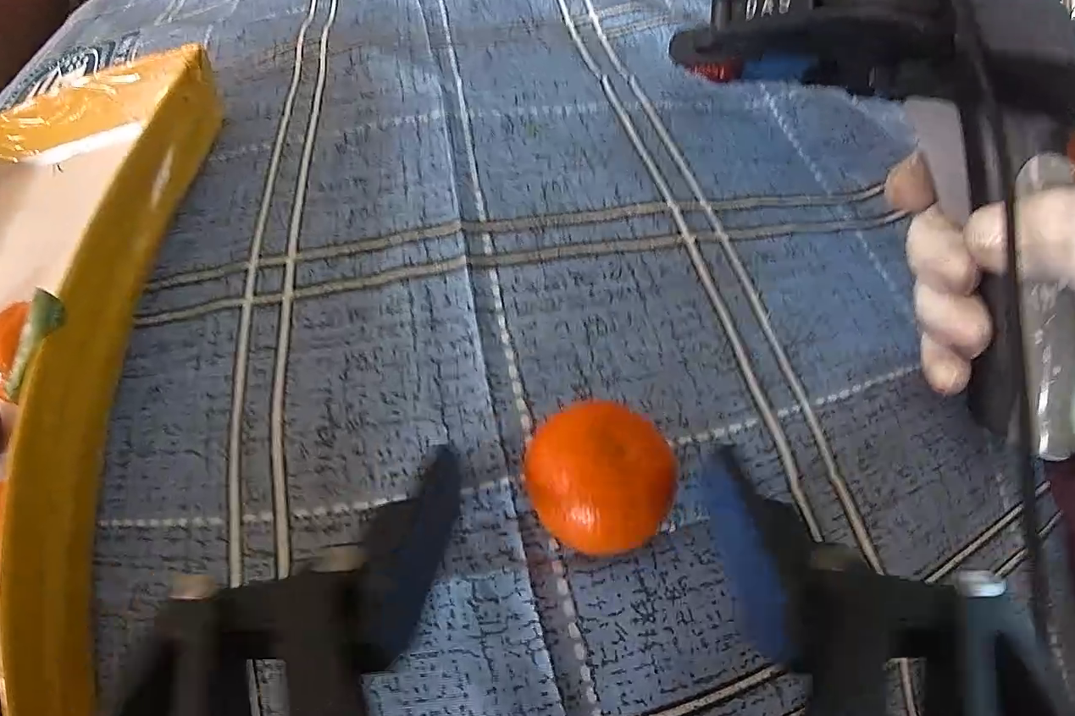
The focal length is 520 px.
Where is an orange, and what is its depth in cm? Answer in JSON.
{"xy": [599, 469], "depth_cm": 10.6}
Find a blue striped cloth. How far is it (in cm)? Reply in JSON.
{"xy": [468, 209], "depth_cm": 17.9}
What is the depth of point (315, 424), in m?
0.127
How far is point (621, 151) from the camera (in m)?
0.209
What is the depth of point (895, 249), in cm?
20.1
